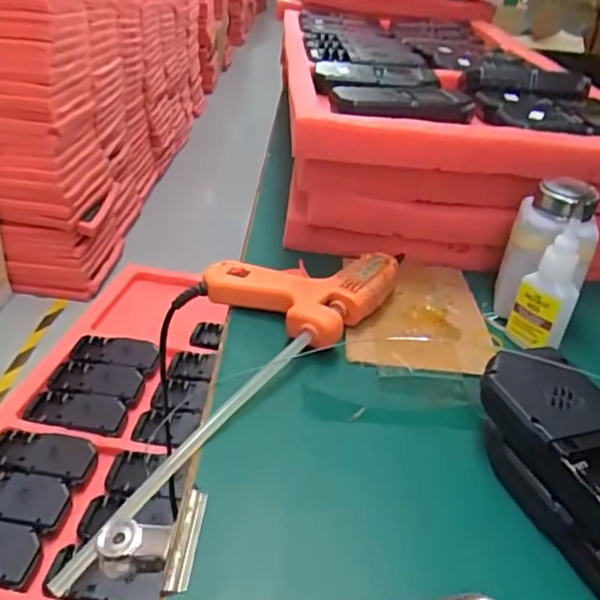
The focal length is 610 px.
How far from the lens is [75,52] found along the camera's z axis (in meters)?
1.695

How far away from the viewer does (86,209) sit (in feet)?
5.679

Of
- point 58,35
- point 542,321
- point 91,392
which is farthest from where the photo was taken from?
point 58,35

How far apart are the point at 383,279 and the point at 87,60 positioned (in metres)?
1.688

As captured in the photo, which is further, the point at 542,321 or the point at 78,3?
the point at 78,3

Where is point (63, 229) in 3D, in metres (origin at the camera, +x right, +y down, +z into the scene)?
(-0.653, -0.196, 1.679)

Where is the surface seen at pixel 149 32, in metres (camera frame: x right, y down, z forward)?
(-0.644, -1.145, 2.582)

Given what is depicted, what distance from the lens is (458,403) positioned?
0.366 meters

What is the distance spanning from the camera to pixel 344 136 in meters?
0.434

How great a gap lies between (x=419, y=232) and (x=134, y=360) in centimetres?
47.0

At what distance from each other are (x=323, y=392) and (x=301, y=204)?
0.593 feet

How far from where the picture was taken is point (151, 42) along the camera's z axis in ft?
8.632

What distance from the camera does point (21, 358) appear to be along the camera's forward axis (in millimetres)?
1537

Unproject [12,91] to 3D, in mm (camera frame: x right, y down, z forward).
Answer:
(-724, -525, 1529)

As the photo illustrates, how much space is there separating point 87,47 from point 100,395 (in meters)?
1.403

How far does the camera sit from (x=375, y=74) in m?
0.578

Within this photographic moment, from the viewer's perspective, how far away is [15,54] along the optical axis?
1.499 metres

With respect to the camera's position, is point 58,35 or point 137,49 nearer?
point 58,35

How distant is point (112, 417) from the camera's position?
2.393 feet

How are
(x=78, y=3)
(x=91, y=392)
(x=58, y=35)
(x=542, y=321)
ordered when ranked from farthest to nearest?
1. (x=78, y=3)
2. (x=58, y=35)
3. (x=91, y=392)
4. (x=542, y=321)

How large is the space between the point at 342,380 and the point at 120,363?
1.649 feet

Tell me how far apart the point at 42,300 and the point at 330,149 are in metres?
1.547
